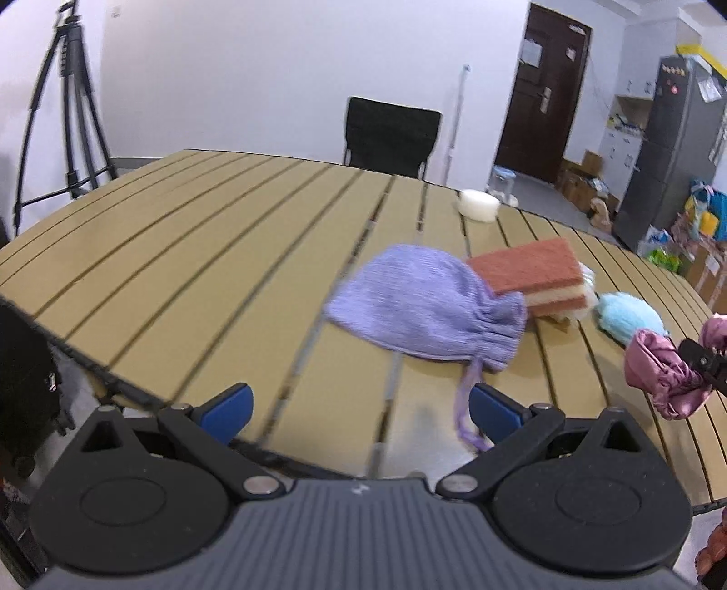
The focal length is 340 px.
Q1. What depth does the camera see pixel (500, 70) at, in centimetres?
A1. 128.4 centimetres

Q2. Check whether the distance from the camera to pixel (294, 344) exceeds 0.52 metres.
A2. No

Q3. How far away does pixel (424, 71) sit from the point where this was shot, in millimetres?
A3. 1381 millimetres

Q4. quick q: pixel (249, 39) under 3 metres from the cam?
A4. Yes

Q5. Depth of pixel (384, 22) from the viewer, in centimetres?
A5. 126.0 centimetres

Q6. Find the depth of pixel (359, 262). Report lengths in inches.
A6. 12.9 inches

